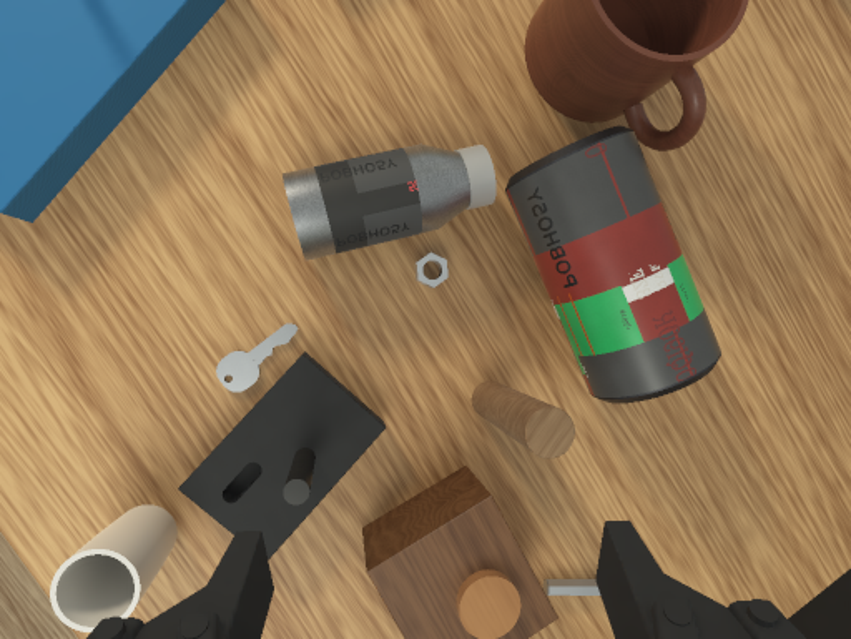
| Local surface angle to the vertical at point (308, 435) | 90° |
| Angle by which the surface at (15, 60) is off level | 0° |
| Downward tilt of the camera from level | 81° |
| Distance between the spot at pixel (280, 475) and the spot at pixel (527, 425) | 0.13 metres |
